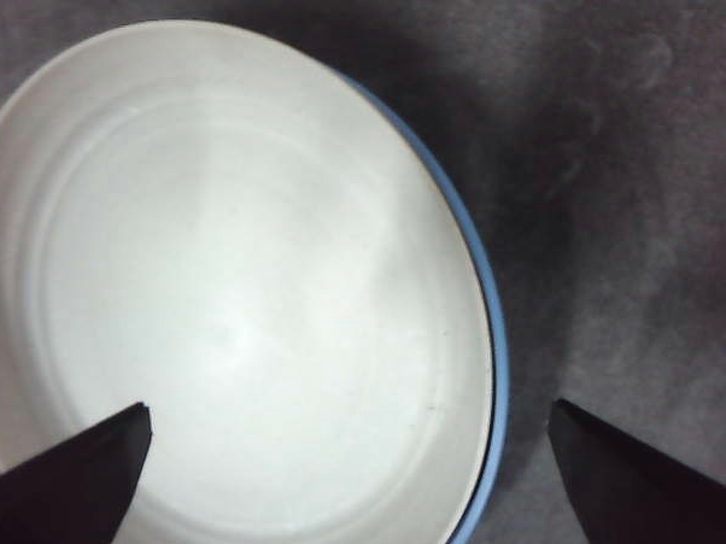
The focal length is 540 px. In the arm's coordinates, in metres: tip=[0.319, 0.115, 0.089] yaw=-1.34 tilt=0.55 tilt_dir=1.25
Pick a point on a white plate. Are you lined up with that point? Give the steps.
White plate: at (204, 235)
Spot straight below the gripper: (430, 370)
Offset right in the image: about -0.091 m
Offset up in the image: about 0.041 m
Image right, in the arm's axes = (cos(yaw), sin(yaw)) = (cos(-1.34), sin(-1.34)) = (0.229, -0.973)
Image up, in the arm's axes = (-sin(yaw), cos(yaw)) = (0.973, 0.229)
Move = offset right * image right + offset up * image up = -0.091 * (0.229, -0.973) + 0.041 * (0.973, 0.229) = (0.019, 0.098) m
Target = tip + move = (0.319, 0.115) + (0.019, 0.098) = (0.338, 0.213) m
Distance to move = sqrt(0.019^2 + 0.098^2) = 0.100 m
Lined up (within 0.02 m)? 0.100 >= 0.02, so no
